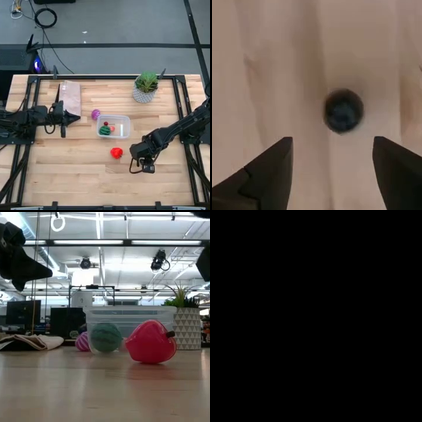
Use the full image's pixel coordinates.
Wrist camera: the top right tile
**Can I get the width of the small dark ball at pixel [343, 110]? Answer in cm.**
2.1 centimetres.

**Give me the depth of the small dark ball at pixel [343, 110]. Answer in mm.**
131 millimetres.

